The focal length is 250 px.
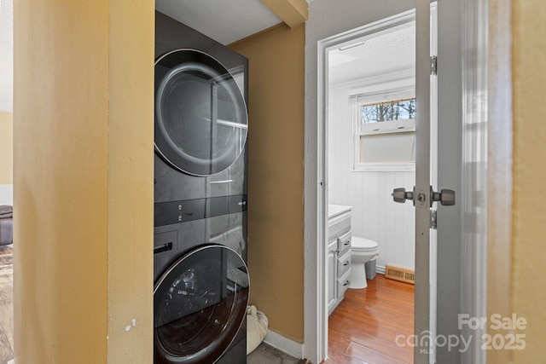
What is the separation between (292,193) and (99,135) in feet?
3.82

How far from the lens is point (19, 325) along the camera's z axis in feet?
4.38

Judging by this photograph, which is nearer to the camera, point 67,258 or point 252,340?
point 67,258

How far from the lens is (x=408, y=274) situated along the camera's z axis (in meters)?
2.74

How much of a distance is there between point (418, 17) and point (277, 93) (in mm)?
1071

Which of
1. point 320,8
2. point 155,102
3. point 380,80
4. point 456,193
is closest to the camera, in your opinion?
point 155,102

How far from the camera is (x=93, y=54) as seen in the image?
67 cm

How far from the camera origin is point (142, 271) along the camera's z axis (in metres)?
0.70

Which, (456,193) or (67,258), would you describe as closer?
(67,258)

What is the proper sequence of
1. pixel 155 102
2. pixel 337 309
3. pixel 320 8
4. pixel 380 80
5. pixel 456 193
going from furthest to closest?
pixel 380 80 → pixel 337 309 → pixel 320 8 → pixel 456 193 → pixel 155 102

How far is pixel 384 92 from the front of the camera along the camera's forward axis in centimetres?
288

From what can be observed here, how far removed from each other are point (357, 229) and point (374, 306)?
1.00 metres

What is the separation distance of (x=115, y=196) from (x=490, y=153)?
0.73 m

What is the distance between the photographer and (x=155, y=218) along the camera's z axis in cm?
100

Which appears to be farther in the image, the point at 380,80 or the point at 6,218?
the point at 6,218

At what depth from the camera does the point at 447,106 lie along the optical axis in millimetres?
1174

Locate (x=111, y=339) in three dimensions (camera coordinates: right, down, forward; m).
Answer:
(-0.41, 0.40, 0.63)

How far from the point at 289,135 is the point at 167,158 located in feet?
2.80

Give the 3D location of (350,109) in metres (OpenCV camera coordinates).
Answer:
(0.98, -0.92, 3.15)

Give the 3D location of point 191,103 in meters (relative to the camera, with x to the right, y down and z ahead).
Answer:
(-0.37, -0.36, 1.13)

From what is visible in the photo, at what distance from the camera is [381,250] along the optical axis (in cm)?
293

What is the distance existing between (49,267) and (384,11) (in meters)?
1.90

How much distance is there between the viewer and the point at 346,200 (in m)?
3.18
